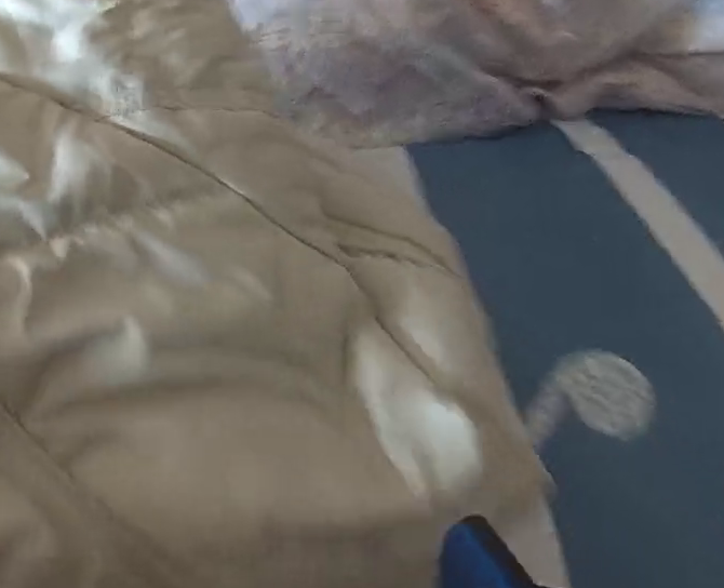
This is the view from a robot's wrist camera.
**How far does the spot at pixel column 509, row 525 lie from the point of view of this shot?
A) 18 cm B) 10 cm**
A

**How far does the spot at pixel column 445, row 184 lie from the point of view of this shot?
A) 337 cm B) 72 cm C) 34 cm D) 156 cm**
C

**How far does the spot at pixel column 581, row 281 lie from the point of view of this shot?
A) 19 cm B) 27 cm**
B

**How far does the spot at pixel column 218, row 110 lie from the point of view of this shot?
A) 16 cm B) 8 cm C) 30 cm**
A

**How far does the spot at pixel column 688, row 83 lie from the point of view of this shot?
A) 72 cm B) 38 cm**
B

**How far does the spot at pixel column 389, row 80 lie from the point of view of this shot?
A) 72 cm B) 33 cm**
B

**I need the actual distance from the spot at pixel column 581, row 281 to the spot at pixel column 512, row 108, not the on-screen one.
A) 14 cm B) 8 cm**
A

